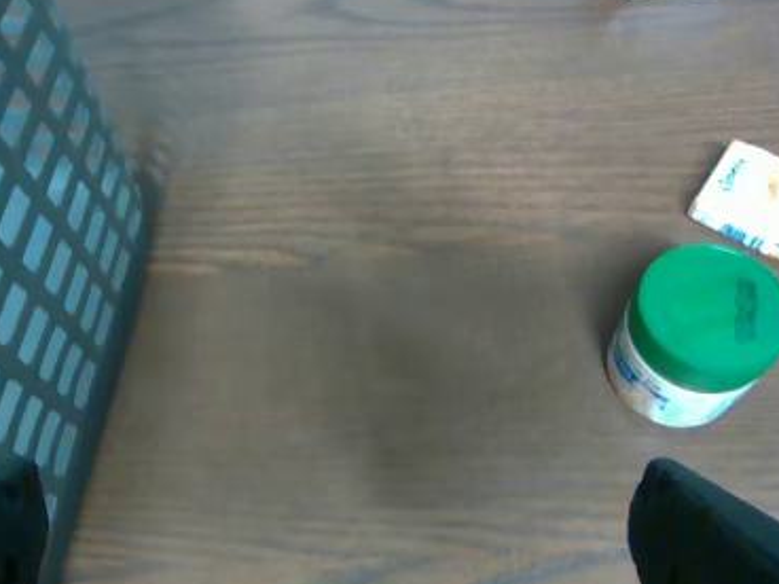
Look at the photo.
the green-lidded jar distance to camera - 306 millimetres.
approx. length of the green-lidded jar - 93 millimetres.
